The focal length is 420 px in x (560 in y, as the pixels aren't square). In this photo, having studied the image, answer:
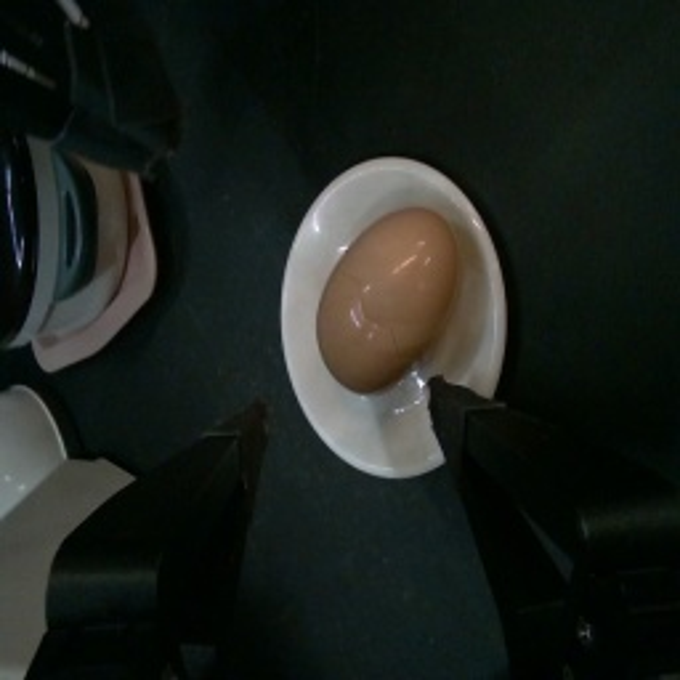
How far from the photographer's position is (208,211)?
0.235m

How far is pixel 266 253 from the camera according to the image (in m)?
0.219

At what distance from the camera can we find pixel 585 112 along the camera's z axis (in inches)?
6.04

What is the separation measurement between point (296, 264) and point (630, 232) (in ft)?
0.440

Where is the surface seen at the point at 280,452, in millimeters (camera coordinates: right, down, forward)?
(-33, 44, 222)

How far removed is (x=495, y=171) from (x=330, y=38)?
0.092 meters

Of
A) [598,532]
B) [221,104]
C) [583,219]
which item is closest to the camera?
[598,532]

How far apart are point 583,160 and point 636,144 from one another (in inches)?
0.65

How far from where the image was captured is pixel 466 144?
17.3 centimetres

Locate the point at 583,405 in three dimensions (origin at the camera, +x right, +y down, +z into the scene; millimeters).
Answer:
(92, 18, 158)

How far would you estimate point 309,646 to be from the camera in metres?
0.220

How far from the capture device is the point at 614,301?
153 mm

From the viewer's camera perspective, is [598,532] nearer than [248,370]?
Yes

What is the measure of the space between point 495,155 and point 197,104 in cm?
16.4

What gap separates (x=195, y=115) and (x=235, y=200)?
1.86 inches

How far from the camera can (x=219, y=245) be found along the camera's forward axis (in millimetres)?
233

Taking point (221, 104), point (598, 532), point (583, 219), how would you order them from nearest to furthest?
point (598, 532)
point (583, 219)
point (221, 104)

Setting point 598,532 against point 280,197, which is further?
point 280,197

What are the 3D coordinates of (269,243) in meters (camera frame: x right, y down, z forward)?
(-0.037, -0.039, 0.217)

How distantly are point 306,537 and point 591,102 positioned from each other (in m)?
0.192

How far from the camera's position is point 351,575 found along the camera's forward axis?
207 millimetres

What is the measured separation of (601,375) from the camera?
0.155m
